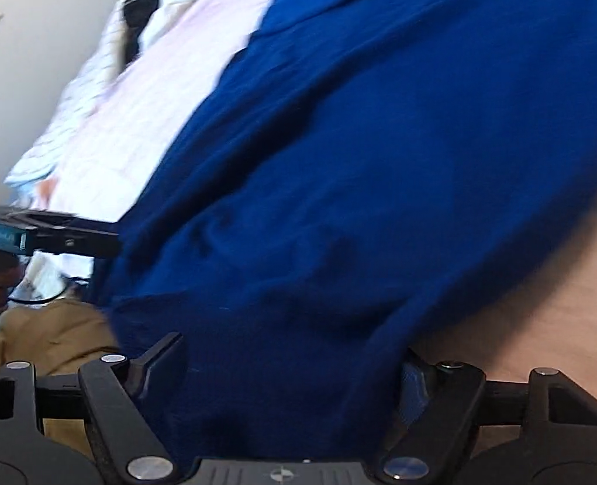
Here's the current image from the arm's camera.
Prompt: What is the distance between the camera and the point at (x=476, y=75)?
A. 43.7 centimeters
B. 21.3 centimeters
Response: B

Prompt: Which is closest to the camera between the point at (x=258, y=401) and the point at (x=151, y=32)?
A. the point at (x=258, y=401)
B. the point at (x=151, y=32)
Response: A

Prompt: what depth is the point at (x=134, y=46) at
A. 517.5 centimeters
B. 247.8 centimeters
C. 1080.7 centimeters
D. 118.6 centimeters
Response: D

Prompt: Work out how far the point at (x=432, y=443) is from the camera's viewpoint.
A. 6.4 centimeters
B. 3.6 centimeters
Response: A

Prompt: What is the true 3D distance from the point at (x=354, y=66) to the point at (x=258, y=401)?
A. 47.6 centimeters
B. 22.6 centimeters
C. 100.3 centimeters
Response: B

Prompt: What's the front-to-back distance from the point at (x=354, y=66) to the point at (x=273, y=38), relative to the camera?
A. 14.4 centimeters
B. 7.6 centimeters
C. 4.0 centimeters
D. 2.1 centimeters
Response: A

